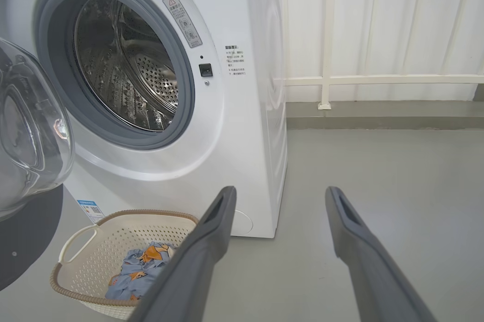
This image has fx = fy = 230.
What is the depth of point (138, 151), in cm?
51.3
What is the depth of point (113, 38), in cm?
54.2
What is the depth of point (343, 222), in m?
0.082
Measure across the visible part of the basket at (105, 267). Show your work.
Real span ≈ 22.0 cm
Opposite edges: (81, 301), (148, 210)
Span in the image = sqrt((148 - 81)^2 + (301 - 210)^2) = 113 px
